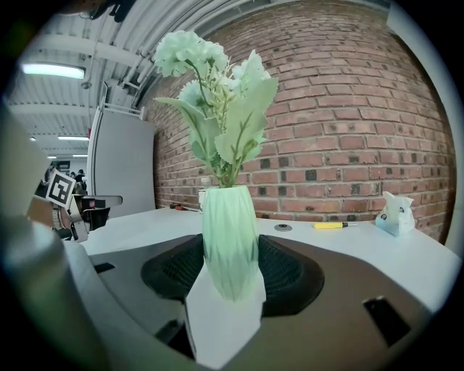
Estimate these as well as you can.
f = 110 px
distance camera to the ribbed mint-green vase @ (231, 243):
8.0cm.
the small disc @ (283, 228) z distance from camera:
32.5cm.
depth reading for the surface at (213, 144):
8.1cm.
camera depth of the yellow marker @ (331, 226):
25.4cm.
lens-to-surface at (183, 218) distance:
46.3cm.
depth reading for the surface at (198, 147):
8.5cm.
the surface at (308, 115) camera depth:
33.4cm.
